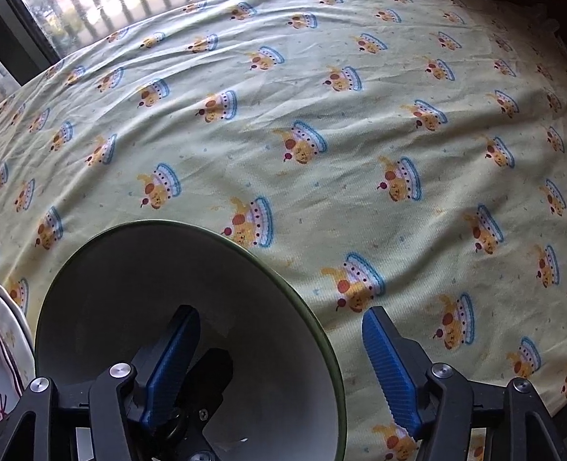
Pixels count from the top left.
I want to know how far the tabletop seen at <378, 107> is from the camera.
23.4 centimetres
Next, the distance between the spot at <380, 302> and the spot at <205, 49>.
30.0 centimetres
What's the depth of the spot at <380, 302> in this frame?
18.3 centimetres
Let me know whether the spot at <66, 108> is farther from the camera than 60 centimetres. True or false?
False
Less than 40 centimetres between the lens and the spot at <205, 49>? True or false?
True
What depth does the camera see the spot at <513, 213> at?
19.9 centimetres
